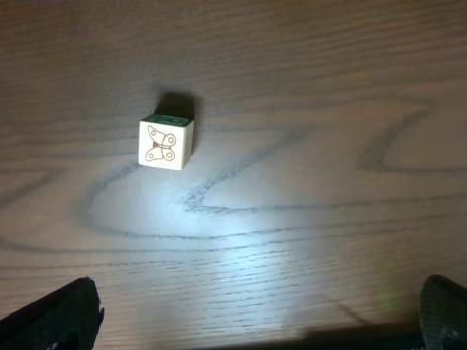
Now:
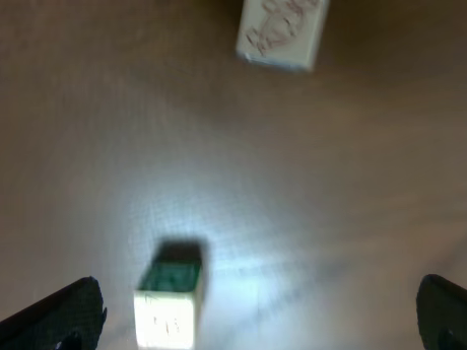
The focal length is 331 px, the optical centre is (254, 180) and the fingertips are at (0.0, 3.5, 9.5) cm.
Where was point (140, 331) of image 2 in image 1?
[142, 151]
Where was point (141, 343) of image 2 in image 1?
[141, 162]
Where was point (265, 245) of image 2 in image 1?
[245, 105]
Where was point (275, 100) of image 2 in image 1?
out of view
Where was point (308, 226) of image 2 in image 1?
[280, 94]
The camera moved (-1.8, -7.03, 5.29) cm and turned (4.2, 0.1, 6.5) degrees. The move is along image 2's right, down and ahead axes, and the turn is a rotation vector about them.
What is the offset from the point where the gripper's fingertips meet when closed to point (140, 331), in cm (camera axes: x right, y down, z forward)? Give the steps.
In image 1: (142, 151)
Lens distortion: small
Without the rotation = (142, 151) rotated by (-4.2, -0.1, -6.5) degrees = (140, 188)
Parallax in y = 188 - 331 = -143 px
Pixels from centre = 188 - 180 = 8 px
Depth = (focal length × move down - pixels from centre × move ahead) / parallax = (331 × (-7.03) - 8 × 5.29) / (-143) = (-2326.93 - 42.32) / (-143) = -2369.25 / (-143) = 16.6 cm
Right of the camera = (x - centre x) × depth / focal length = (140 - 254) × 16.6 / 331 = -5.7 cm
Down from the camera = (y - centre y) × depth / focal length = (331 - 180) × 16.6 / 331 = 7.6 cm
Offset = (right, down, depth) - fingertips = (-5.7, 7.6, 16.6) - (0.0, 3.5, 9.5) = (-5.7, 4.1, 7.1) cm
Between the fingers? no
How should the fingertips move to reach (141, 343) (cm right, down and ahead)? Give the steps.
In image 1: (141, 162)
Lens distortion: small
Without the rotation = (141, 162) rotated by (-4.2, -0.1, -6.5) degrees = (140, 199)
Parallax in y = 199 - 343 = -144 px
Pixels from centre = 199 - 180 = 19 px
Depth = (focal length × move down - pixels from centre × move ahead) / parallax = (331 × (-7.03) - 19 × 5.29) / (-144) = (-2326.93 - 100.51) / (-144) = -2427.44 / (-144) = 16.9 cm
Right of the camera = (x - centre x) × depth / focal length = (141 - 254) × 16.9 / 331 = -5.8 cm
Down from the camera = (y - centre y) × depth / focal length = (343 - 180) × 16.9 / 331 = 8.3 cm
Offset = (right, down, depth) - fingertips = (-5.8, 8.3, 16.9) - (0.0, 3.5, 9.5) = (-5.8, 4.8, 7.4) cm
Between the fingers? no
